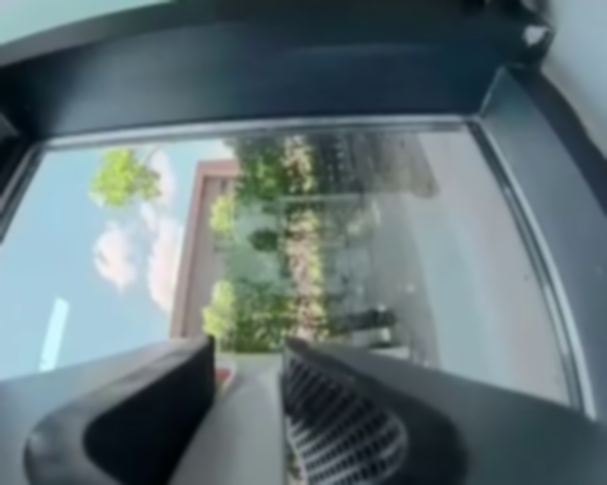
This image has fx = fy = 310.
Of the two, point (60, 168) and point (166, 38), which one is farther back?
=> point (60, 168)
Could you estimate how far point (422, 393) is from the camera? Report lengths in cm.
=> around 7.3 cm
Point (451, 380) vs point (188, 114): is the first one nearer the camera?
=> yes
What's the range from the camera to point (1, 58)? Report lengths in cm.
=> around 20.4 cm
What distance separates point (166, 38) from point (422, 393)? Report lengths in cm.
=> around 29.8 cm
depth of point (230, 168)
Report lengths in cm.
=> around 33.6 cm
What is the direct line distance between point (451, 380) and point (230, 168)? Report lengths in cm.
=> around 30.9 cm
